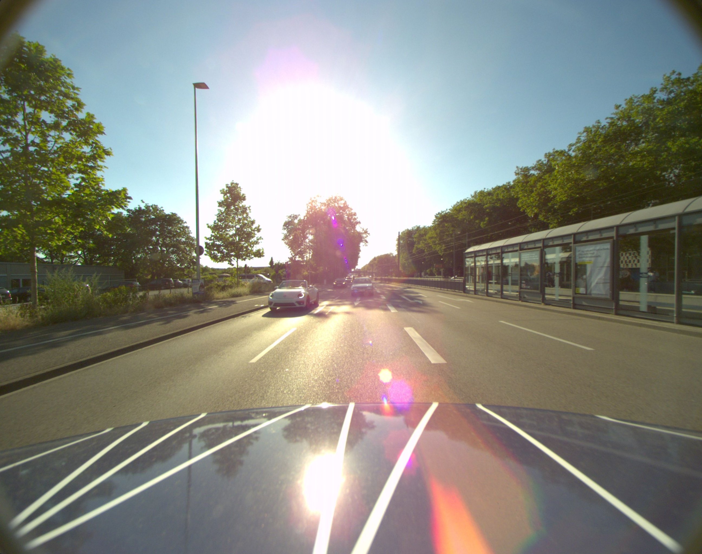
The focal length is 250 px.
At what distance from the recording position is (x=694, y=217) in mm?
5720

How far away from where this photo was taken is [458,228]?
52.0 meters

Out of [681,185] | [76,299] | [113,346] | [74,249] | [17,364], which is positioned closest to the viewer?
[17,364]

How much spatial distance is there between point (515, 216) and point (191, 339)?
4593 cm

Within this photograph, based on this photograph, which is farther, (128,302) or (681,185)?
(681,185)

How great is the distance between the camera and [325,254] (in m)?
47.8

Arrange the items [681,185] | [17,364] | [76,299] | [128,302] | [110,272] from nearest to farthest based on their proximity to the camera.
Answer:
[17,364], [76,299], [128,302], [681,185], [110,272]

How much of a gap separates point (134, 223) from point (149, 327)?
48.1 metres

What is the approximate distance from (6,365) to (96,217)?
664cm

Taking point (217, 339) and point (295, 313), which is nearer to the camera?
point (217, 339)

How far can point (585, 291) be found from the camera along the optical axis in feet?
27.4

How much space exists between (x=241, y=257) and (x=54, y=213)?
40.5 feet

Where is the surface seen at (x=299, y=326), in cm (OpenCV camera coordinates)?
(-178, 157, 836)

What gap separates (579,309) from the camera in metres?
9.56

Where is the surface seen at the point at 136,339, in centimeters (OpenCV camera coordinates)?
(-570, 157, 650)

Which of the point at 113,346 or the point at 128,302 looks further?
the point at 128,302

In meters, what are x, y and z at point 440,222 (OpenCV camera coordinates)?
(19.61, -12.73, 54.70)

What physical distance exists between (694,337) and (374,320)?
7682 millimetres

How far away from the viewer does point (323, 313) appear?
36.3ft

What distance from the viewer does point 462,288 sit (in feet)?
56.7

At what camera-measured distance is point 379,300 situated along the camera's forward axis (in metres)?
16.4

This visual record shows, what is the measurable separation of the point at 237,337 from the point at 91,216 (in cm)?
707

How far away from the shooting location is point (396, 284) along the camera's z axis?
125 ft
